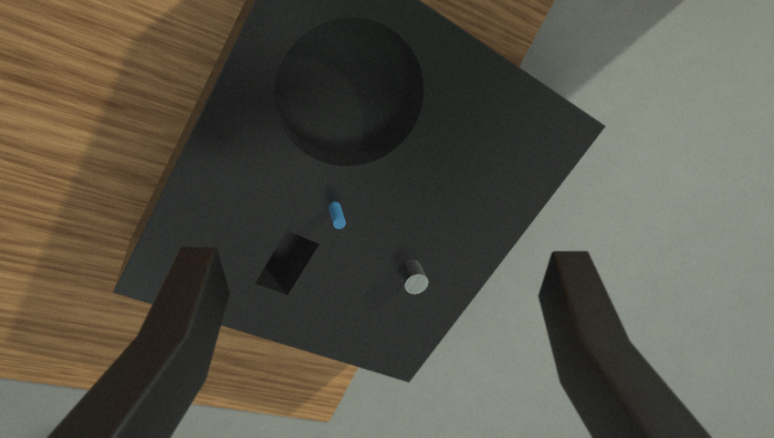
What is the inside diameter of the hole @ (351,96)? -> 4.6cm
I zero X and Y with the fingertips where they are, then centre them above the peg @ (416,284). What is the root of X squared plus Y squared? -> 4.7cm
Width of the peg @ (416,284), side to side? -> 0.9cm
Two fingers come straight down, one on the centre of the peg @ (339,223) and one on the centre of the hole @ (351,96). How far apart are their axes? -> 3.8cm
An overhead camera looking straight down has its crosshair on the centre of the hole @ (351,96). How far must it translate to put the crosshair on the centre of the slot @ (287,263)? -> 6.2cm
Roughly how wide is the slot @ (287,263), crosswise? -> 1.3cm
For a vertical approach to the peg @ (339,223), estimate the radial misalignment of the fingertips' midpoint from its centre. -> 1.3cm
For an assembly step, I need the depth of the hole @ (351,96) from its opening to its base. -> 1.1cm
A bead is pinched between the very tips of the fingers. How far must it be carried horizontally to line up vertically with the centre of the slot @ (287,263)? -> 3.9cm
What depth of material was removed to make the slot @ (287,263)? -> 1.4cm
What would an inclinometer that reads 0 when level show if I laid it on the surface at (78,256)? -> 0 degrees
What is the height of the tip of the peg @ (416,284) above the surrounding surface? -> 0.9cm
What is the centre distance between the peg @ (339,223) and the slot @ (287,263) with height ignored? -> 2.7cm
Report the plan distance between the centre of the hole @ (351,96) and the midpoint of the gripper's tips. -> 2.5cm
